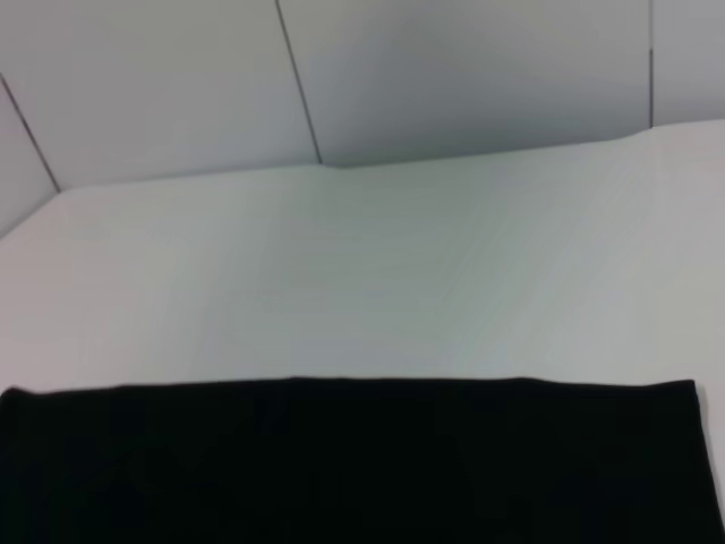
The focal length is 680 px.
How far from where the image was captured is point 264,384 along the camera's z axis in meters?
0.52

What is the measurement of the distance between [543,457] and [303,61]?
21.68 inches

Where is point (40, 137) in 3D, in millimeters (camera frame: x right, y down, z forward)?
(-431, -179, 908)

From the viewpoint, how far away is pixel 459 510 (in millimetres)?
389

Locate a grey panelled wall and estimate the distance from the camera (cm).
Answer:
(453, 68), 76.9 cm

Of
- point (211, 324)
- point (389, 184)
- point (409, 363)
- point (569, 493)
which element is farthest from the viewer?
point (389, 184)

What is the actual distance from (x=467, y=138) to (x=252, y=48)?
27.0 centimetres

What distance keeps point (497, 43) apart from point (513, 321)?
363 millimetres

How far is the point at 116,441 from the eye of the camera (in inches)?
19.62

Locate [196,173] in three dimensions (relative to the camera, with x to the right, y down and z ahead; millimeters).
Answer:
(-227, -132, 904)

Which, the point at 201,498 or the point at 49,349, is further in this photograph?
the point at 49,349

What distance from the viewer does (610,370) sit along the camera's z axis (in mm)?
458

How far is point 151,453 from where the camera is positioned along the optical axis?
1.573ft

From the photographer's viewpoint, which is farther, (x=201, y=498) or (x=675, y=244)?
(x=675, y=244)

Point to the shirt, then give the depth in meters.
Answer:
(341, 465), 0.434 meters

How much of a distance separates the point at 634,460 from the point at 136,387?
37.0cm

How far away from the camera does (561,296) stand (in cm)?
53.4

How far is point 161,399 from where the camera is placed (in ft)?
1.73

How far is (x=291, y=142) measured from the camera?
85.5 cm
